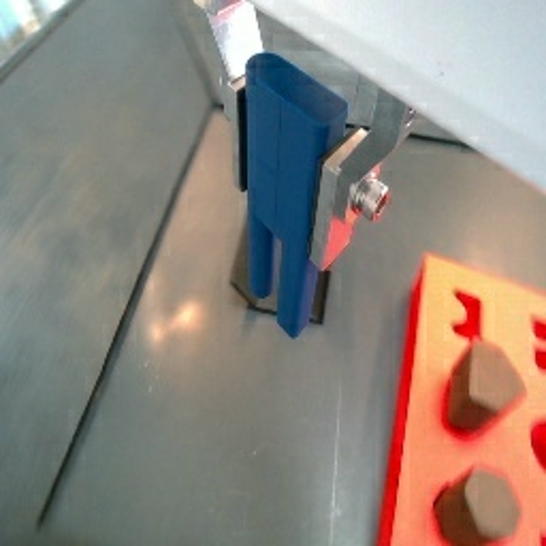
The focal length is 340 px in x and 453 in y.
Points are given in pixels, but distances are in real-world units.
1. Pixel (107, 45) and pixel (365, 489): distance?
~509 millimeters.
2. Which one's further back, pixel (22, 227) or pixel (425, 393)?
Pixel (22, 227).
3. Say how far pixel (416, 408) is from pixel (425, 393).
~14 millimeters.
